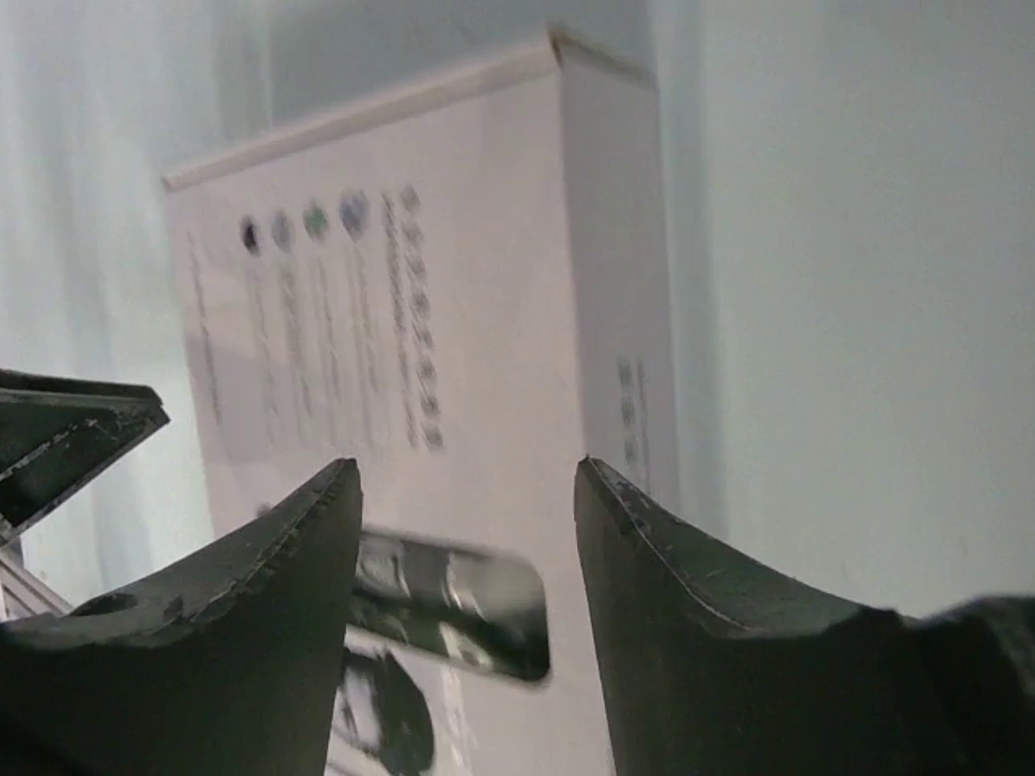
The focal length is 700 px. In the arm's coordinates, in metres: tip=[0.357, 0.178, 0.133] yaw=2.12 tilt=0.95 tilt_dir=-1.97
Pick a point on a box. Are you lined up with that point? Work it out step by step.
Box: pixel (422, 265)
Spot straight below the gripper: (649, 411)
Offset right in the image ≈ -0.063 m
Offset up in the image ≈ 0.045 m
Image right, in the arm's axes = (cos(yaw), sin(yaw)) = (cos(2.12), sin(2.12)) = (-0.522, 0.853)
Image up, in the arm's axes = (-sin(yaw), cos(yaw)) = (-0.853, -0.522)
Move = offset right · image right + offset up · image up = -0.063 · (-0.522, 0.853) + 0.045 · (-0.853, -0.522) = (-0.005, -0.077) m
New position = tip + move = (0.357, 0.178) + (-0.005, -0.077) = (0.352, 0.101) m
Length of the move = √((-0.005)² + (-0.077)²) = 0.077 m
Lined up (within 0.02 m)? 0.077 ≥ 0.02, so no
